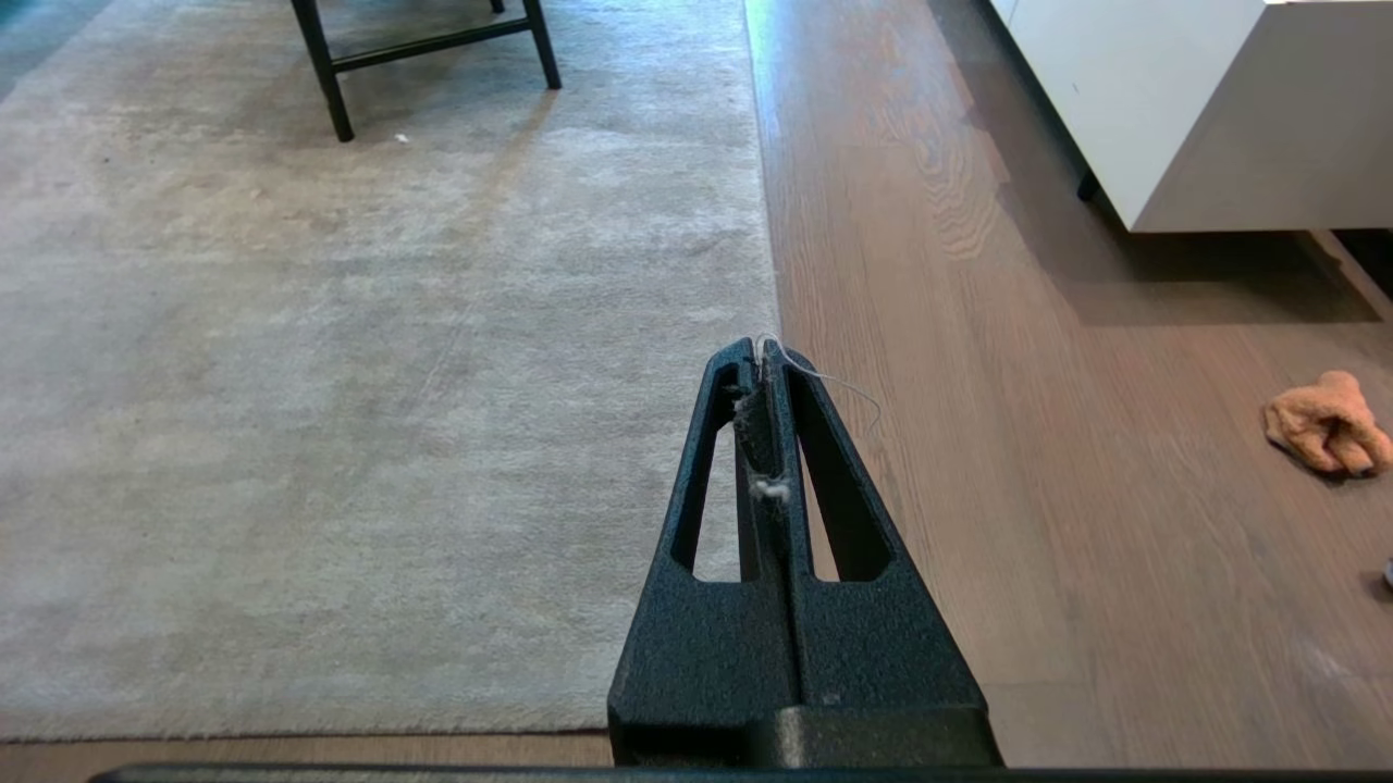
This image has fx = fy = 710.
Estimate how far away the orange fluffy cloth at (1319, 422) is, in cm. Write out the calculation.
True size ≈ 11.4 cm
Edges: (1299, 387), (1350, 475)
Apparent size = √((1350 − 1299)² + (475 − 387)²) = 102 px
Depth = focal length × true size / apparent size = 710 × 11.4 / 102 = 79.4 cm
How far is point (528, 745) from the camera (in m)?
0.68
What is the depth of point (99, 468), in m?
0.86
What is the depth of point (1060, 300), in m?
1.03
